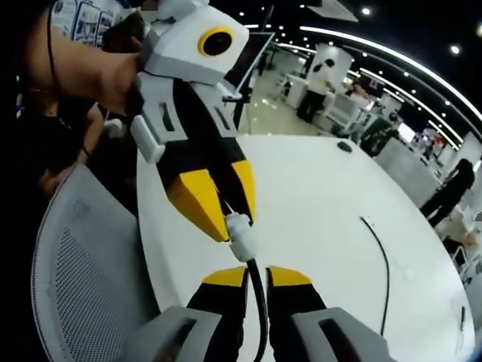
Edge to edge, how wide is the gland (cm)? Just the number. 1.5
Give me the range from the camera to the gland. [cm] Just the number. 10.4
